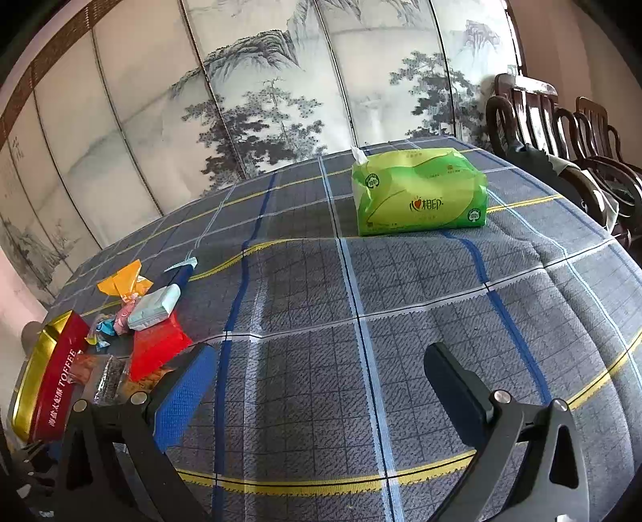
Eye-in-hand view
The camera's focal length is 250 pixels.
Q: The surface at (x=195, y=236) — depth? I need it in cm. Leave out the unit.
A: 37.3
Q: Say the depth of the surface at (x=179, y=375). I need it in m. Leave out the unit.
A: 0.077
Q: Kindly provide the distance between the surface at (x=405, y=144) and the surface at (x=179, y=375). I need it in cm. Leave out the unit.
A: 56.3
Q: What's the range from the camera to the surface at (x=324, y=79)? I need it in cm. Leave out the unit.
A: 75.7
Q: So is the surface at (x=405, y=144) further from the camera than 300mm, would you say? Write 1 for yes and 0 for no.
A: 1
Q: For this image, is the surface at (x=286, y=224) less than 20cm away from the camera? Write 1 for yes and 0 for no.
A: 0
